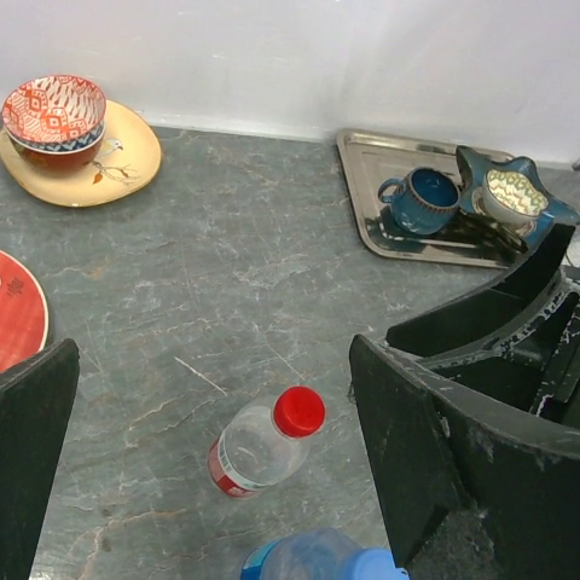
Q: Which side of the red cap seen at (300, 410) needs a block so the blue cup can't slide sideways into it, right or left, from the camera's view?
A: right
Q: Centered and lined up on top of the blue cup, would the red cap seen at (300, 410) extend past both ends of it?
A: no
Q: Does the red cap seen at (300, 410) fail to be farther from the lens than the blue cup?
A: yes
Q: Is pulling the red cap seen at (300, 410) to the right in the photo a way to move it away from the blue cup?
A: no
Q: If a list named the blue cup as the compact one and the red cap seen at (300, 410) as the bulky one, would the list contain an error?
A: yes
Q: Suppose the bottle seen at (262, 447) were placed in the blue cup's spot. Would it appear larger in the camera image than it does now?
A: no
